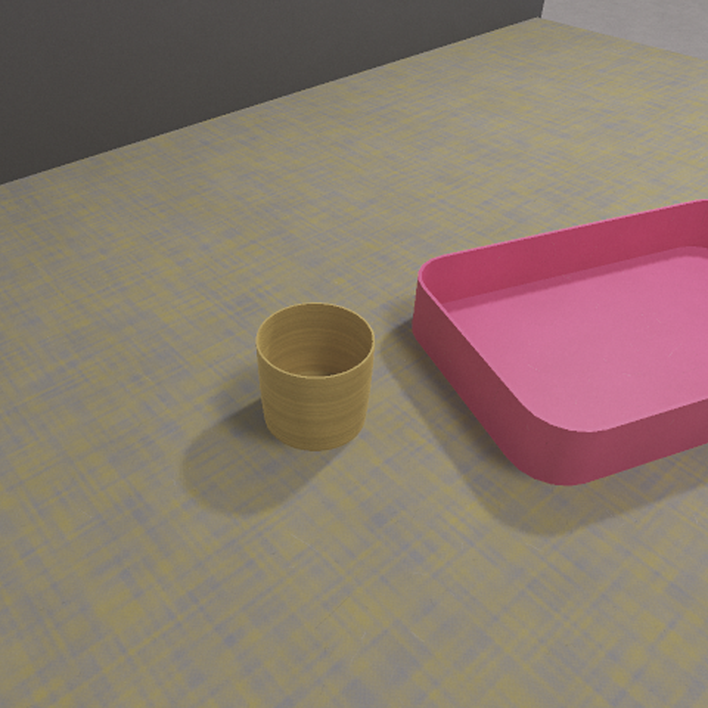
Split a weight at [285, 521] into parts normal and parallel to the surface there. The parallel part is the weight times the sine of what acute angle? Around 0°.
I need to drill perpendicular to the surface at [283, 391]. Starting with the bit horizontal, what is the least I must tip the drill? Around 1°.
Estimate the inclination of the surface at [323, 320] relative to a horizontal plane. Around 90°.
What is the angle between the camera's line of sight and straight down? Around 49°.
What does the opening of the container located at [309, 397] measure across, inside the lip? Around 71mm.
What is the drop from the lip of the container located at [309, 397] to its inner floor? Around 58mm.
